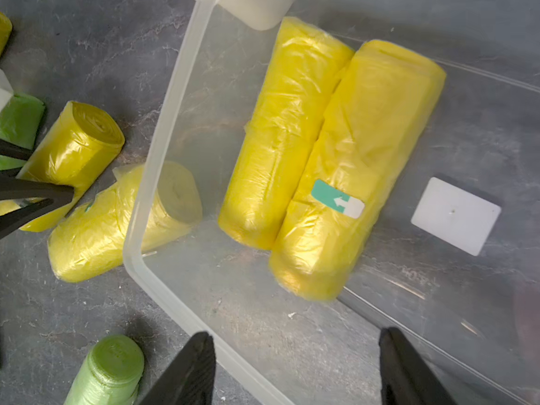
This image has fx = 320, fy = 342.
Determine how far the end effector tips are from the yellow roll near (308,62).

~145 millimeters

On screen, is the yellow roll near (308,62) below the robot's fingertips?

no

